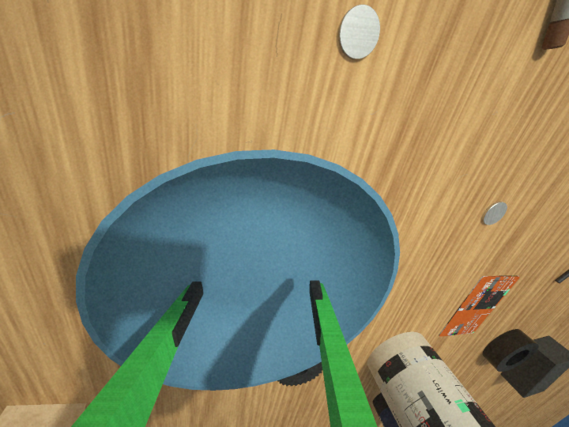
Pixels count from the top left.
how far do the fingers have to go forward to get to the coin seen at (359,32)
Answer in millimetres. 13 mm
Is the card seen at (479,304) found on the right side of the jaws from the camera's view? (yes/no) yes
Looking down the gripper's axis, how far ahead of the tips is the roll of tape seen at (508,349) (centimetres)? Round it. 10 cm
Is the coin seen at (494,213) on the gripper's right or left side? right
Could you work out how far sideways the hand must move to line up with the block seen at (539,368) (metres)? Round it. right 0.36 m
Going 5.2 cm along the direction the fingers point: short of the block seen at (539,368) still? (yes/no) yes
